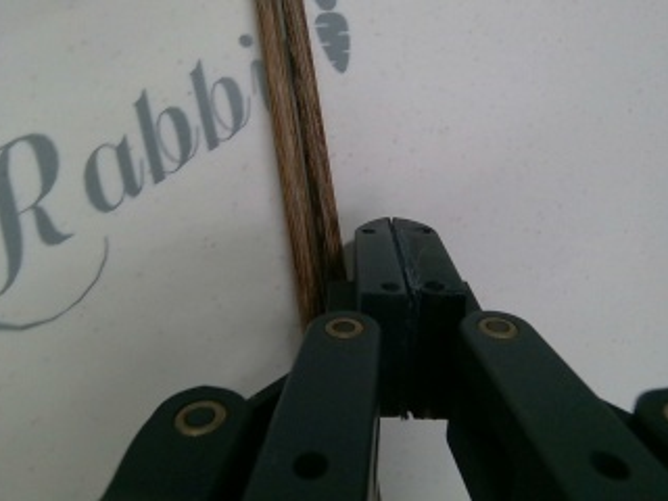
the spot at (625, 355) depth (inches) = 5.4
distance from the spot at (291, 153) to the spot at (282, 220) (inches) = 0.6
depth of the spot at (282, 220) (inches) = 4.1
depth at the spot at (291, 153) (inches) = 4.1
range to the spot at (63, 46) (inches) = 3.5
